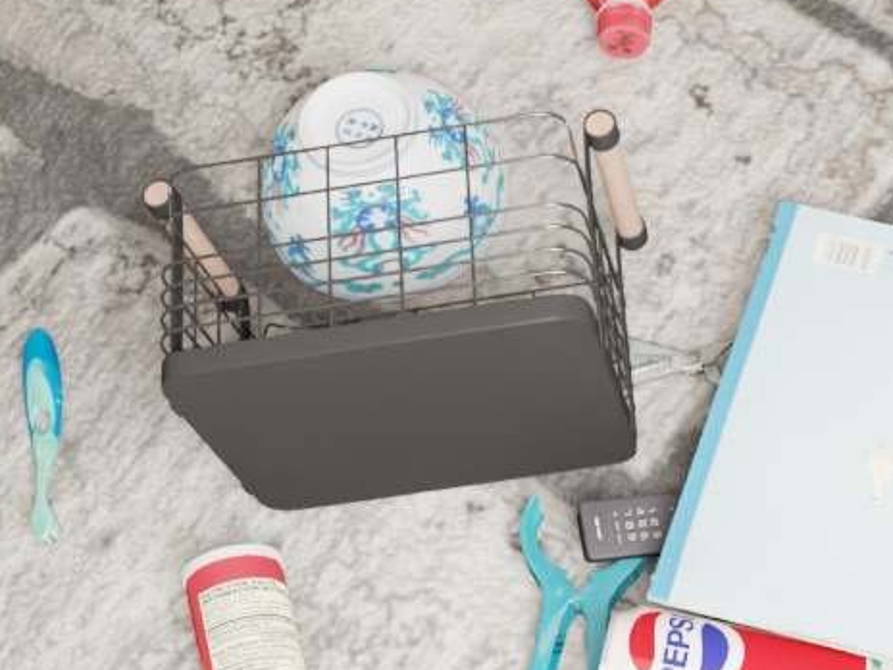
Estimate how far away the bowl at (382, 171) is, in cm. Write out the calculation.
Edges: (259, 184), (506, 184)
Actual size ≈ 13.9 cm
Size in the image = 506 - 259 = 247 px
Focal length ≈ 1770 px
Distance = focal length * actual size / size in the image = 1770 * 13.9 / 247 = 99.6 cm
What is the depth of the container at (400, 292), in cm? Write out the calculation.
Edges: (158, 317), (627, 314)
Actual size ≈ 23.9 cm
Size in the image = sqrt((627 - 158)^2 + (317 - 314)^2) = 469 px
Distance = focal length * actual size / size in the image = 1770 * 23.9 / 469 = 90.2 cm
